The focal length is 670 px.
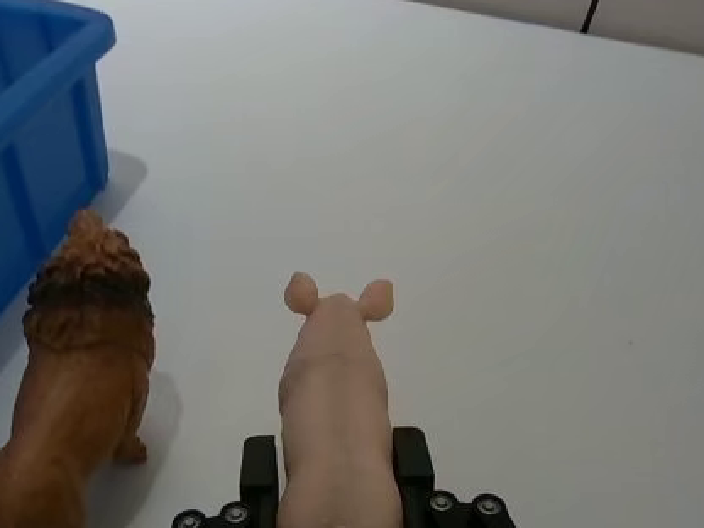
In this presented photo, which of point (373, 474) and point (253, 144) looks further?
point (253, 144)

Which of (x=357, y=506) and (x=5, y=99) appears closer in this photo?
(x=357, y=506)

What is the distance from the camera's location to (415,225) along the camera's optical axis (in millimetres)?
305

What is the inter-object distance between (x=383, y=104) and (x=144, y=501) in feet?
0.850

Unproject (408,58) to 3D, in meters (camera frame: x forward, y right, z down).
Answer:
(0.421, 0.035, -0.128)

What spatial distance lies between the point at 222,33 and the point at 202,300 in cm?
22.9

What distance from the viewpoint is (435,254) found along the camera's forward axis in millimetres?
291

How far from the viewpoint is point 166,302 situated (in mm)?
252

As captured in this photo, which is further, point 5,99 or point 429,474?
point 5,99

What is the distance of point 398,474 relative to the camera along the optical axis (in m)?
0.155

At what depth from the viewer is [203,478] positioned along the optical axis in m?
0.200

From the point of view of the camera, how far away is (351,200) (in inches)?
12.31

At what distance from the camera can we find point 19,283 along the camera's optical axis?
243 millimetres

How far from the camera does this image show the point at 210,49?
402 millimetres

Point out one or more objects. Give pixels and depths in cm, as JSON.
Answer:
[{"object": "pink pig doll", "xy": [334, 403], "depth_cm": 16.2}, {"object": "brown shaggy doll", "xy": [80, 403], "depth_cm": 15.7}, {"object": "blue box", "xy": [31, 33], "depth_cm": 26.1}]

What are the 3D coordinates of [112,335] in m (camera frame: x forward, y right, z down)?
(0.166, -0.061, 0.018)

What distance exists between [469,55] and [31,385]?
356mm

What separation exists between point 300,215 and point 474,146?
0.371 feet
